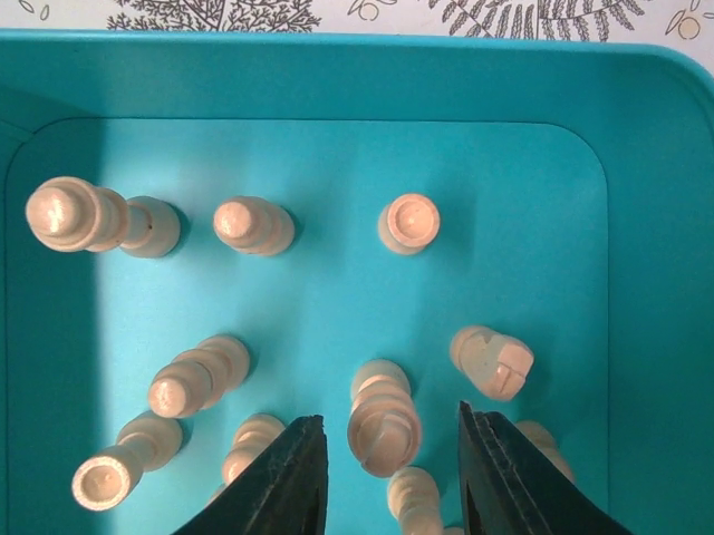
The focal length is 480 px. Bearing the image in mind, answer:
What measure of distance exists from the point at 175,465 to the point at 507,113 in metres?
0.145

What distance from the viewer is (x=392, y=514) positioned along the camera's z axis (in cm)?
14.7

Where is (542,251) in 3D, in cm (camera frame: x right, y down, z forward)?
(5.9, -0.5, 14.7)

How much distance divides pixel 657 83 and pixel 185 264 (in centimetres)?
13.3

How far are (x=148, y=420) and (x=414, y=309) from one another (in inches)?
3.34

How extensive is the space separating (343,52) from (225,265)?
7.7 centimetres

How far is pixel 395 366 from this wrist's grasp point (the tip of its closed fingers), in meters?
0.051

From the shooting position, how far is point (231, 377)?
0.447 ft

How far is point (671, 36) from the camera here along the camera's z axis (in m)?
0.149

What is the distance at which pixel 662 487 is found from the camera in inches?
4.64

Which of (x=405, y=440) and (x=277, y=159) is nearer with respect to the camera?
(x=405, y=440)

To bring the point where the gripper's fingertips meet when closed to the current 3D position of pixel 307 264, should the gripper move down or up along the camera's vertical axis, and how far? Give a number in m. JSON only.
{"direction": "up", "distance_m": 0.036}

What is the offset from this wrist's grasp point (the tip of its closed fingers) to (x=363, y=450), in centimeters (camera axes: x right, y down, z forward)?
(-0.8, 0.3, 0.4)

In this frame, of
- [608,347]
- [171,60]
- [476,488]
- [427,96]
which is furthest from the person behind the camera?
[608,347]

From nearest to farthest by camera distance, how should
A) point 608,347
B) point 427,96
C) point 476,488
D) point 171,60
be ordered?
1. point 476,488
2. point 171,60
3. point 427,96
4. point 608,347

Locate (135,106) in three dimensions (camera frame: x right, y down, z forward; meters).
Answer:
(-0.061, -0.044, 0.137)

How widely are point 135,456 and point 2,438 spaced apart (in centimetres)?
5.3

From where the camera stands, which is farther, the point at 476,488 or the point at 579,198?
the point at 579,198

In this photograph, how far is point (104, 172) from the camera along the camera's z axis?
0.489 feet

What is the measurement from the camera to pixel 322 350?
148 mm

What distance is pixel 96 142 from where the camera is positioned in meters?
0.149

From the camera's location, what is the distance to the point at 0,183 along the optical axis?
0.148m

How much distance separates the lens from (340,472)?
0.148m

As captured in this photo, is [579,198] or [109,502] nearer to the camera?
[109,502]

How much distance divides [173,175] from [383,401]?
0.095 meters

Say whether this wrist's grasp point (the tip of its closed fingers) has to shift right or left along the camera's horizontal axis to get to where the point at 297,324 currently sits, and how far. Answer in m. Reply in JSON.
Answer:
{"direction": "left", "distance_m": 0.027}

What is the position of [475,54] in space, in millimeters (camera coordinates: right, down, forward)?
(24, -43, 95)
